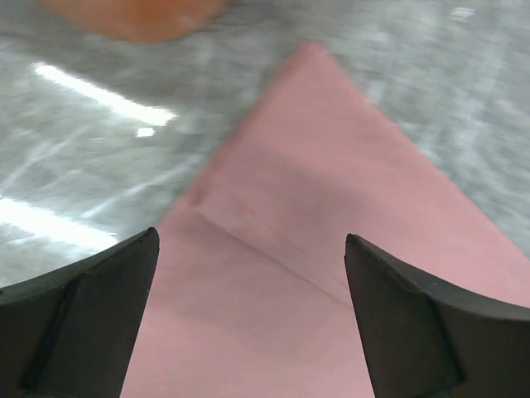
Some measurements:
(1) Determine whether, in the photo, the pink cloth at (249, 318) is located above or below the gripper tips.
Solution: below
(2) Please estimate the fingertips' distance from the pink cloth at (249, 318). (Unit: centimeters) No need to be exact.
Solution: 13 centimeters
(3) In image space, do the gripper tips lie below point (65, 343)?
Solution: no
